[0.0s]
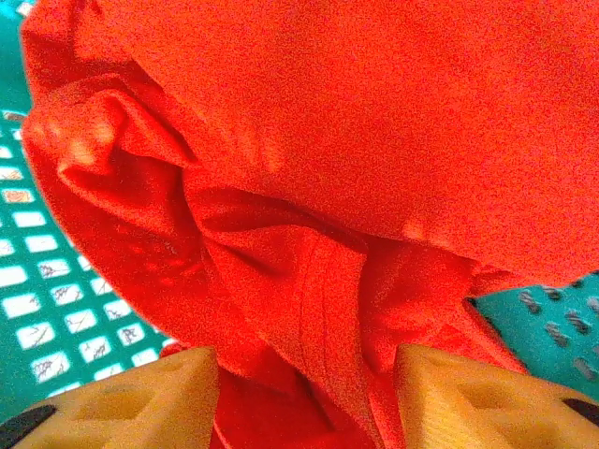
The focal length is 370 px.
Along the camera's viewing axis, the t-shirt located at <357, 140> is 10.3 centimeters out.
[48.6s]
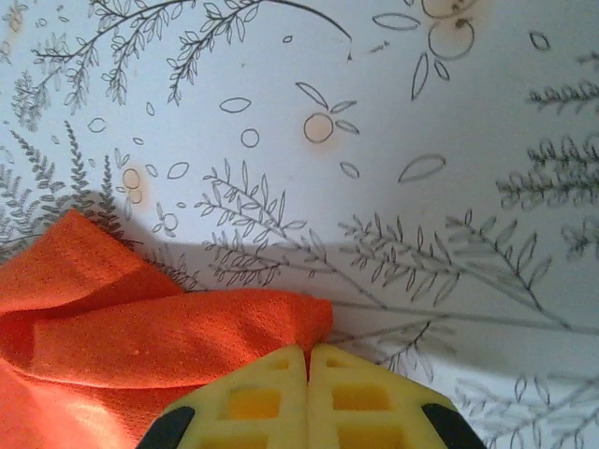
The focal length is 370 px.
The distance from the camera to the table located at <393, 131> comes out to 8.9 centimeters.
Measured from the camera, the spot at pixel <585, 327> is 7.7 centimeters away.
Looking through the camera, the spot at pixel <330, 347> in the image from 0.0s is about 8.6 centimeters away.
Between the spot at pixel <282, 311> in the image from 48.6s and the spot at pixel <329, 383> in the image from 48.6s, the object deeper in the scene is the spot at pixel <282, 311> in the image from 48.6s.
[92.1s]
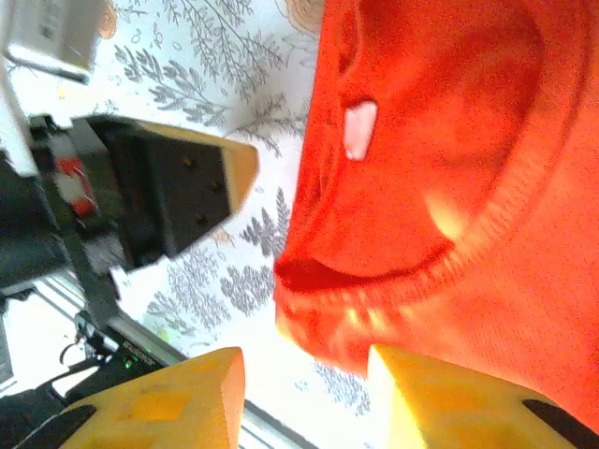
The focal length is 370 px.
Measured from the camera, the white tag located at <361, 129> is 17.6 centimeters away.
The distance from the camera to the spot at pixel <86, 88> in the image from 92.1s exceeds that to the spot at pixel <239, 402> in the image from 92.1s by 20.8 centimeters.
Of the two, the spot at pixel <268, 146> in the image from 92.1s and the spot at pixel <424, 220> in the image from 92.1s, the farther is the spot at pixel <268, 146> in the image from 92.1s.
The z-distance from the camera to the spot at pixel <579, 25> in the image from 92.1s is 12.6 centimeters.
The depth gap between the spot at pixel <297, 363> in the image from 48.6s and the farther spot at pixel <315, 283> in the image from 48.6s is 2.7 centimeters.
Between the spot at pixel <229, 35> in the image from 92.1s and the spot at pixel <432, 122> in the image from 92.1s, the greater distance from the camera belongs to the spot at pixel <229, 35> in the image from 92.1s.
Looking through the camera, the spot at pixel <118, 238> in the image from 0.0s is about 13.0 centimeters away.
